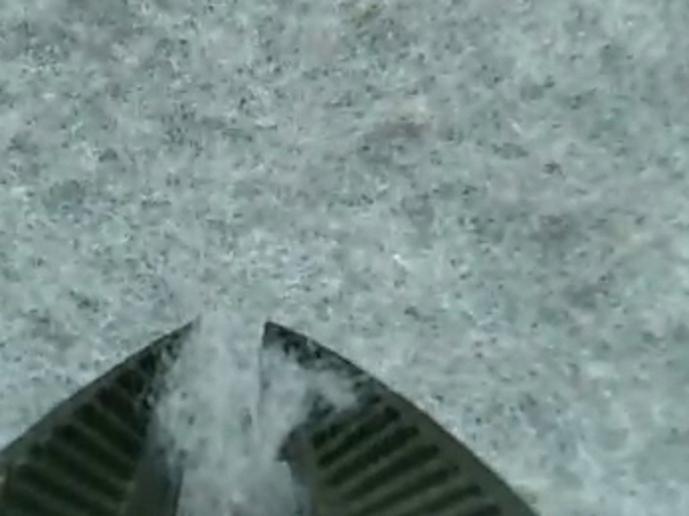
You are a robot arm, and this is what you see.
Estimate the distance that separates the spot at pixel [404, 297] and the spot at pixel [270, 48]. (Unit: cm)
4
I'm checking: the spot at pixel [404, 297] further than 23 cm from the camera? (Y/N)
N.
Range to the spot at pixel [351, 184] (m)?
0.14
